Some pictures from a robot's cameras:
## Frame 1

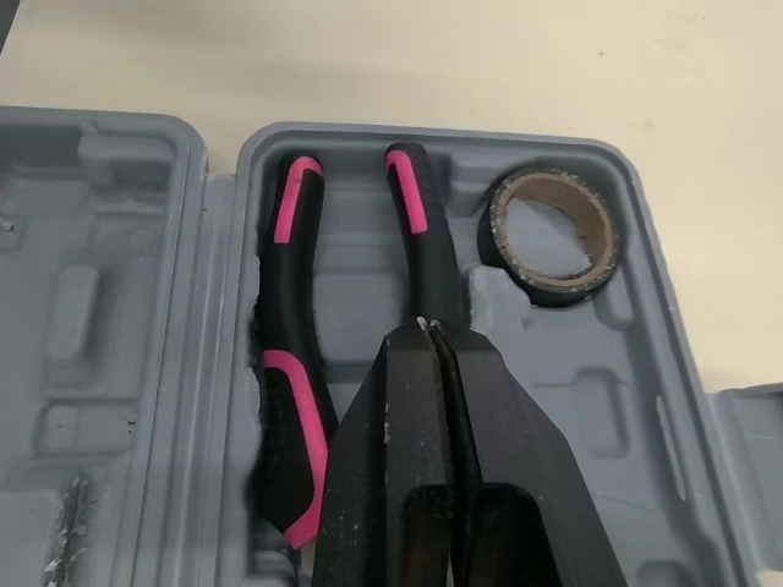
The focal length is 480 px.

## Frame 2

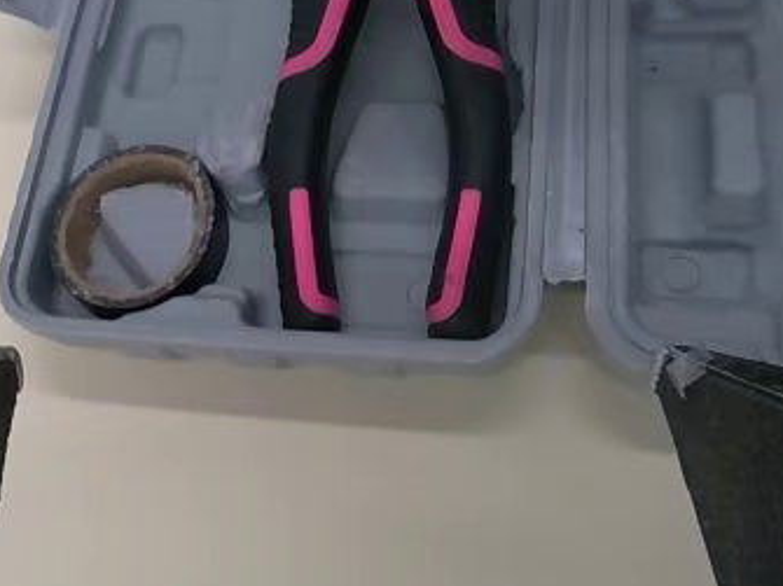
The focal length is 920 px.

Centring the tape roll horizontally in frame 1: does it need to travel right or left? left
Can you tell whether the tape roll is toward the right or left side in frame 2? left
